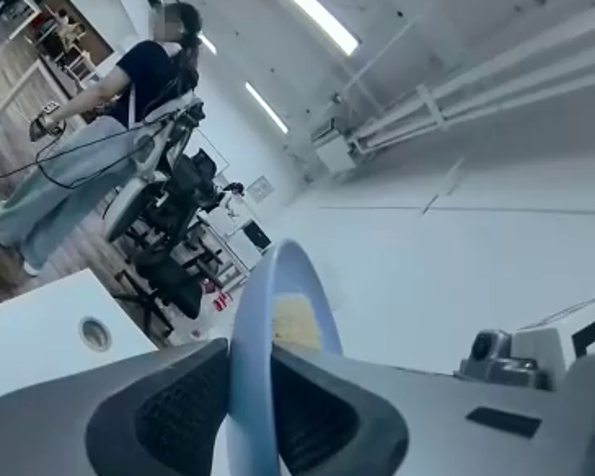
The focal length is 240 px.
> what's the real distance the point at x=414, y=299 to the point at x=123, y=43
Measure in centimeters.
Straight line: 713.4 cm.
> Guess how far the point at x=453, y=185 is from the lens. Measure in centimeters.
Estimated at 175.2 cm.
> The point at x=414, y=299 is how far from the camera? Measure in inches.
Looks like 47.2 in.
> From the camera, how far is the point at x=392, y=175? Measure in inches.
Approximately 111.7 in.
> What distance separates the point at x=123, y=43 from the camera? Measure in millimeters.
3808 mm from the camera.
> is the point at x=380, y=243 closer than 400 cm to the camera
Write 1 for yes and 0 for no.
1
